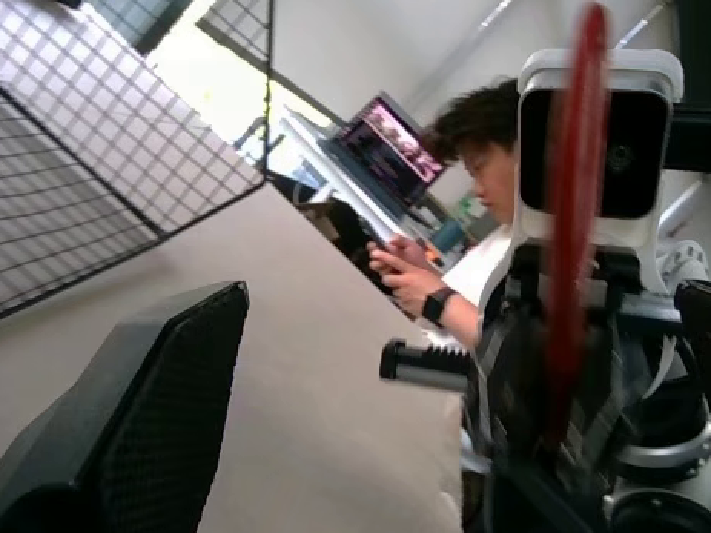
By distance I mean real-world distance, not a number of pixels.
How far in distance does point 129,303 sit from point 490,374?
23.0cm

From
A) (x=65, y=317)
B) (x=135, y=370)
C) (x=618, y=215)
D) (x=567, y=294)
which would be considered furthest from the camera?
(x=65, y=317)

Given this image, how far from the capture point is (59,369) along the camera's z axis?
230 millimetres

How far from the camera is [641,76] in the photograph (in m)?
0.16

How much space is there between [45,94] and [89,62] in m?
0.15

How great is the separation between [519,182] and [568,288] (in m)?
0.11

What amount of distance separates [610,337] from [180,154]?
0.47m

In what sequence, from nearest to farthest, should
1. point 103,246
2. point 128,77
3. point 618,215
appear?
point 618,215, point 103,246, point 128,77

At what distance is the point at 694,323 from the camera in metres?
0.09

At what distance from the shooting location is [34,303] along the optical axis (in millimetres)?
246

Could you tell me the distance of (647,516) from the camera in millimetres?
271

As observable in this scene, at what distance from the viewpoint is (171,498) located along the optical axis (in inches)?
2.90

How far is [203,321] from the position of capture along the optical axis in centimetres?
8.5

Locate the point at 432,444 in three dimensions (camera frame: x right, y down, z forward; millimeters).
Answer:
(54, 125, 423)

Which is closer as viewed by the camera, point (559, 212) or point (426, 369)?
point (559, 212)

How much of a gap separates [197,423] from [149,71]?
0.66m

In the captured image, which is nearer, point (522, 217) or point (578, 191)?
point (578, 191)

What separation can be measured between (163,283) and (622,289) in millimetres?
246

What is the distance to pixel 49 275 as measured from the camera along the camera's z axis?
26.4cm

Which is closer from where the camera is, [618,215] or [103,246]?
[618,215]

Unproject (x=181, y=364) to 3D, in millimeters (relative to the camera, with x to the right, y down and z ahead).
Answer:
(-21, 12, 78)

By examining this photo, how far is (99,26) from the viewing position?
25.36 inches

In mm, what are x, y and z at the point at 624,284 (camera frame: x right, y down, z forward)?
(75, 5, 163)
